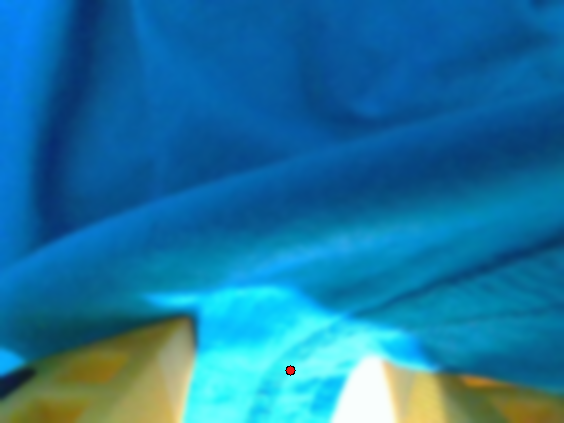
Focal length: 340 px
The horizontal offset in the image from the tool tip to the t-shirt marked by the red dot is 0.1 centimeters right.
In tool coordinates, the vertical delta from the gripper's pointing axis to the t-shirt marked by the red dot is 0.2 centimeters down.
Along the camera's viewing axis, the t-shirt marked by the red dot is 8.6 centimeters out.
